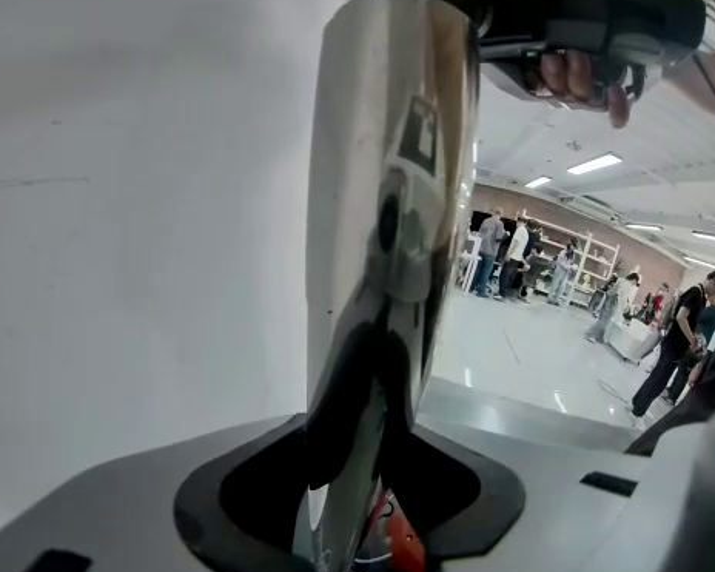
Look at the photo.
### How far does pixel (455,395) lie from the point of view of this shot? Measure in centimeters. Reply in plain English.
Pixel (455,395) sits 129.6 cm from the camera.

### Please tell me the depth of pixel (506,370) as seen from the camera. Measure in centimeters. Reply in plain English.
Pixel (506,370) lies at roughly 195.5 cm from the camera.

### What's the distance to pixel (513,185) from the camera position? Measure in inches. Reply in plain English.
Pixel (513,185) appears at a camera distance of 185.0 in.

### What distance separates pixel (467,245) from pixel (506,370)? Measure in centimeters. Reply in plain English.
A string stretched from pixel (467,245) to pixel (506,370) would measure 231.4 cm.

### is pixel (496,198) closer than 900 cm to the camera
Yep

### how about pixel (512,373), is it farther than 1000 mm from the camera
Yep

